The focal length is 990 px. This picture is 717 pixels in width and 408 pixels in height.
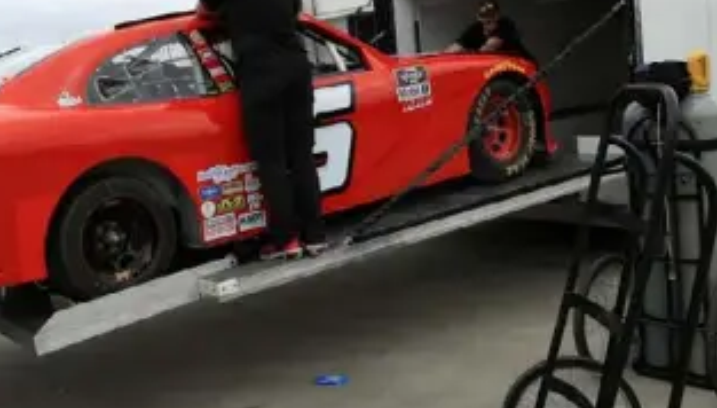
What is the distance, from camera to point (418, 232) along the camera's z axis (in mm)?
5133

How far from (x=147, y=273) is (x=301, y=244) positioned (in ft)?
2.44

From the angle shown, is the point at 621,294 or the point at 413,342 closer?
the point at 621,294

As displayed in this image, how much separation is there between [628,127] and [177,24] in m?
2.23

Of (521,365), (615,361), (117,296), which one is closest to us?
(615,361)

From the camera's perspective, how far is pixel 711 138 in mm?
4277

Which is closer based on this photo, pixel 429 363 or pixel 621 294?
pixel 621 294

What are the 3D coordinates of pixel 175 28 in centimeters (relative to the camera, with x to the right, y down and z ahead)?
(-90, -86, 481)

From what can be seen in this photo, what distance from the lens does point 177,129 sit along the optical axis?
178 inches

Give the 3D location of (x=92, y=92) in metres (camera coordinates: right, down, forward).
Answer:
(-1.20, -0.50, 4.45)

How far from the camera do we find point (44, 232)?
13.6 ft

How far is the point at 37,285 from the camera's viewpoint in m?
4.58

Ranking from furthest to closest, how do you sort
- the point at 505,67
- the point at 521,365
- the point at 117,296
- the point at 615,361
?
the point at 505,67, the point at 521,365, the point at 117,296, the point at 615,361

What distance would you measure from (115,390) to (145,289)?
1249 mm

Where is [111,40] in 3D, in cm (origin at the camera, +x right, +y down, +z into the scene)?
(-117, -78, 465)

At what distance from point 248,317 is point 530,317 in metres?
1.86

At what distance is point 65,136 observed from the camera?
417 centimetres

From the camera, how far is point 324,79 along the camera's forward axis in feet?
17.1

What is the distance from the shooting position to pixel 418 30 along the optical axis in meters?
7.48

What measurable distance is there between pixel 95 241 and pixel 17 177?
512mm

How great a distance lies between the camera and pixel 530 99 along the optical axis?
6404 millimetres

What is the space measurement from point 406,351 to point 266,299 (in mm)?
1767

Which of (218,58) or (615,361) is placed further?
(218,58)
